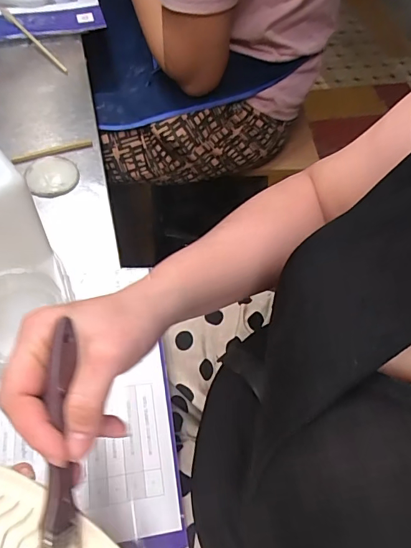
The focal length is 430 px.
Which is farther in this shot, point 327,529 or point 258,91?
point 258,91

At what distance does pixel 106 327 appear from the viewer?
0.252 metres

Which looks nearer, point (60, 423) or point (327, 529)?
point (327, 529)

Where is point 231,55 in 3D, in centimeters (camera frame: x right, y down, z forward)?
(4.1, -34.1, 67.1)

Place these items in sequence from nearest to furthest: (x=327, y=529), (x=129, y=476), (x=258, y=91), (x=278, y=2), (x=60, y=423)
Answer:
(x=327, y=529)
(x=60, y=423)
(x=129, y=476)
(x=278, y=2)
(x=258, y=91)

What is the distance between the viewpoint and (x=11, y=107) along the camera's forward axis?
66.5 centimetres

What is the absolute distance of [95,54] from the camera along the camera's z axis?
0.816 metres

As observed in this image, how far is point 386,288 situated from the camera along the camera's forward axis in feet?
0.721

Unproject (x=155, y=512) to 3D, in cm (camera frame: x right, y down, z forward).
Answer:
(-4.4, 21.4, 38.6)

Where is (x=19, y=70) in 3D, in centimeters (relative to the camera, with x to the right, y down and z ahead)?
(-31.7, -34.7, 73.3)

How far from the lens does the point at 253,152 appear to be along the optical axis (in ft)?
2.552

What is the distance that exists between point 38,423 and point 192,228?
0.892 m

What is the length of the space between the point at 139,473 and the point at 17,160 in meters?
0.441

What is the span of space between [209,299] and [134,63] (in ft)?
2.330

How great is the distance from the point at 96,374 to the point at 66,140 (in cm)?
48.5

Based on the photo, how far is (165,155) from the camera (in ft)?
2.394

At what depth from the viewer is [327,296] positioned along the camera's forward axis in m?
0.244

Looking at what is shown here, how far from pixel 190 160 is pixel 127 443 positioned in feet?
1.593

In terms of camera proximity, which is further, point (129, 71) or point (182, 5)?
point (129, 71)

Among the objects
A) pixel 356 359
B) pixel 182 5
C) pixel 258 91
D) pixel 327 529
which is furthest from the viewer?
pixel 258 91

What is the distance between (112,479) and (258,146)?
0.592 metres

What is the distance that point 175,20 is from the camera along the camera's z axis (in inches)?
22.28

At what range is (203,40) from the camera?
0.606 meters
